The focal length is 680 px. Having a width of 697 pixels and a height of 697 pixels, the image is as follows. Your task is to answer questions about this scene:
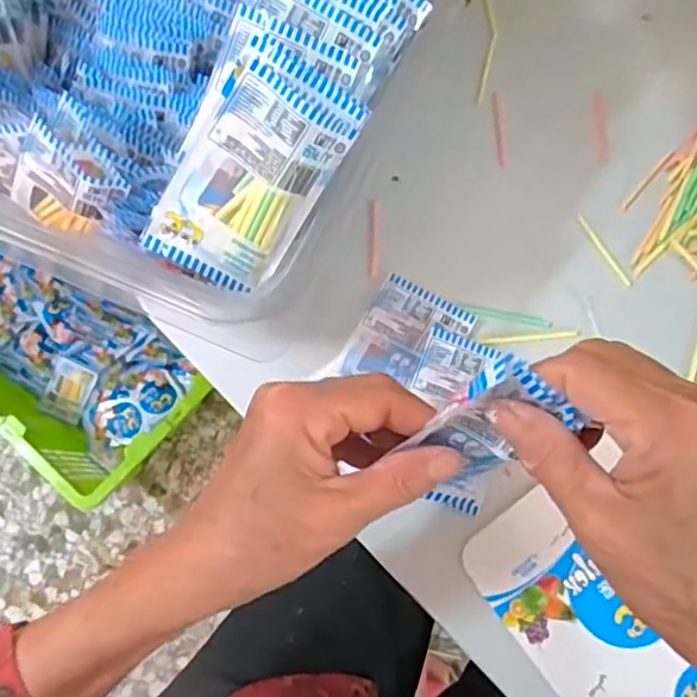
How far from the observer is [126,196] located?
37.4 cm

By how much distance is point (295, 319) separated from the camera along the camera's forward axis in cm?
46.0

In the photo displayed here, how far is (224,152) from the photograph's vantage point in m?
0.319

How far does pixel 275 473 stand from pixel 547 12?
0.452 m

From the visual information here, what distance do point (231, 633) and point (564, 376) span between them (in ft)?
1.392

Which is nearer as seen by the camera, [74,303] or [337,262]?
[337,262]

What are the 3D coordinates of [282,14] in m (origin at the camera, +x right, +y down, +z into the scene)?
(-0.032, -0.162, 0.327)

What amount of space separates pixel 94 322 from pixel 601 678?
2.869 feet

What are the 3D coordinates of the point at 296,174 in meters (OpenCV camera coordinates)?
(-0.024, -0.082, 0.318)

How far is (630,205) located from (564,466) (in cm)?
30.5

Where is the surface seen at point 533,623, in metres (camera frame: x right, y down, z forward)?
(0.109, 0.162, 0.398)

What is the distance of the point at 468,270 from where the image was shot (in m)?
0.464

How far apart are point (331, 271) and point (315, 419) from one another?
21.7 cm

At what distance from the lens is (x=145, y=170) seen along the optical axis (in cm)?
37.9

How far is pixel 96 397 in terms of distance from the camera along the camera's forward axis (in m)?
1.047

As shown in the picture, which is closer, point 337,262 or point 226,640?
point 337,262

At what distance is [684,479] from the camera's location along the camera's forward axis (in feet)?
0.677

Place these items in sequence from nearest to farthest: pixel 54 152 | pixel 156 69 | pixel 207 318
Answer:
pixel 54 152
pixel 156 69
pixel 207 318

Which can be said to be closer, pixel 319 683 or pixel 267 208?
pixel 267 208

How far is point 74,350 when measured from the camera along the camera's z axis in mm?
1048

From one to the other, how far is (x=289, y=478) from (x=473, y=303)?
23.7cm

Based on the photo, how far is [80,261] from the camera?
437 millimetres

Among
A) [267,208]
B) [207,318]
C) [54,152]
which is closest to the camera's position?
[267,208]
